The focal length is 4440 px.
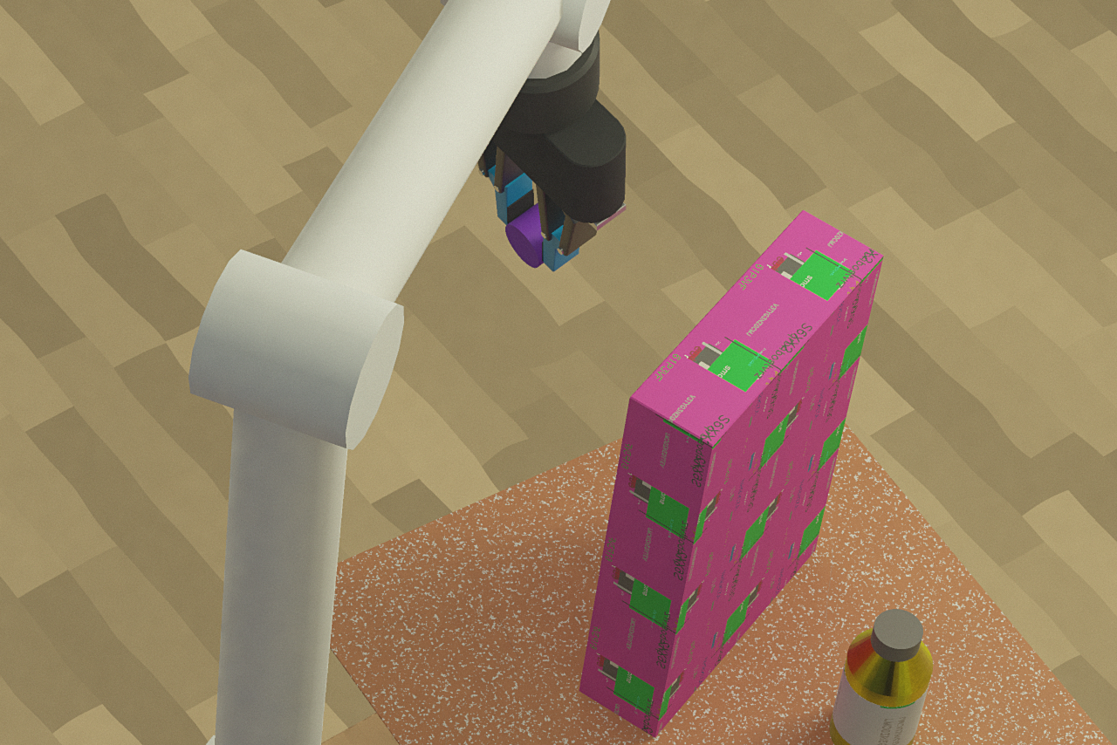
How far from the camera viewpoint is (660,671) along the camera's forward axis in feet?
8.778

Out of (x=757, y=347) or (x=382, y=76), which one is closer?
(x=757, y=347)

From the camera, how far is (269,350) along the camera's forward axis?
2121mm

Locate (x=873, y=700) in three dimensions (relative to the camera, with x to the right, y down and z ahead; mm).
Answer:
(190, 198, 2676)

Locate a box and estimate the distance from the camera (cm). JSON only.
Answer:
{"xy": [727, 471], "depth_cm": 255.8}

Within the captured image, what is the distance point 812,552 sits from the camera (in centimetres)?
282.7

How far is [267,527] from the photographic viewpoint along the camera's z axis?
2223 mm

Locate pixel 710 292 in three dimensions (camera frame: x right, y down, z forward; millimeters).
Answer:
(131, -69, 3820)

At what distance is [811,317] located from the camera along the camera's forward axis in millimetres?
2573

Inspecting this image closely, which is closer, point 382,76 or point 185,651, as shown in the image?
point 185,651

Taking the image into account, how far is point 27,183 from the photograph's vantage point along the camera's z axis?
3.824 meters

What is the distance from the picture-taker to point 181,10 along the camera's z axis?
397.5cm

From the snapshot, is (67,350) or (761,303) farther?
(67,350)

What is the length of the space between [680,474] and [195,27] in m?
1.521

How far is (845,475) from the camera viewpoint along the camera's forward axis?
287.3cm

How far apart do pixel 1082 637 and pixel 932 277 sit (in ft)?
1.293

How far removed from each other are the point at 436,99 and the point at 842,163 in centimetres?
167.2

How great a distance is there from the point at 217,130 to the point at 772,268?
1367 mm
